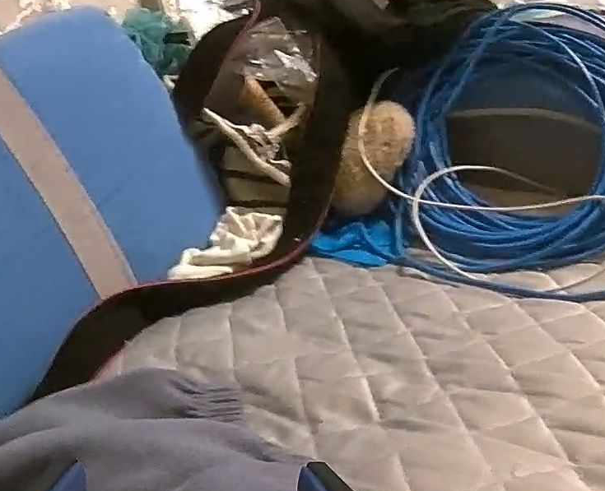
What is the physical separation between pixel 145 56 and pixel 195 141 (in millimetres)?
128

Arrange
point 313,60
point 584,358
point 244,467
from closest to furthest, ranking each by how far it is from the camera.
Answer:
point 244,467 < point 584,358 < point 313,60

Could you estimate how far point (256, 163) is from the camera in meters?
0.624

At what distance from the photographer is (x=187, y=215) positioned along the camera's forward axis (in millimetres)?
605

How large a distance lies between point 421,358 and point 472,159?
0.286 metres

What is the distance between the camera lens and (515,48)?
0.577 m

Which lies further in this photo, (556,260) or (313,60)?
(313,60)

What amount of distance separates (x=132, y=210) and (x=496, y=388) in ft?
1.196

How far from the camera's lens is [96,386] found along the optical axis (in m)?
0.391

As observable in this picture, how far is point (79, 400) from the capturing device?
1.249 ft

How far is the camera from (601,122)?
1.654 feet

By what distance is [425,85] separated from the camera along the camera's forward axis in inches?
24.58

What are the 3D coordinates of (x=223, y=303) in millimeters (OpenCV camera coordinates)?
(-71, 52, 556)

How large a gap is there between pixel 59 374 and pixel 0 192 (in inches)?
6.55

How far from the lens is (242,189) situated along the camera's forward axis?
0.655 meters

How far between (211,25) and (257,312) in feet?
1.115

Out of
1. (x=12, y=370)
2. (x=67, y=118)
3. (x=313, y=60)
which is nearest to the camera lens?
(x=12, y=370)

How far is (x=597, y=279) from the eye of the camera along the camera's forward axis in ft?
1.484

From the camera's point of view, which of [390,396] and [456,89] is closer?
[390,396]

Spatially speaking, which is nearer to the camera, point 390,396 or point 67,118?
point 390,396

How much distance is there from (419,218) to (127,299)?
27.9 centimetres

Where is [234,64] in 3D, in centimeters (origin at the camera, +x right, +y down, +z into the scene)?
(-6.7, -19.5, 64.2)

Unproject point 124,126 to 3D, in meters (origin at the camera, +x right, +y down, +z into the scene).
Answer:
(-0.171, -0.120, 0.584)
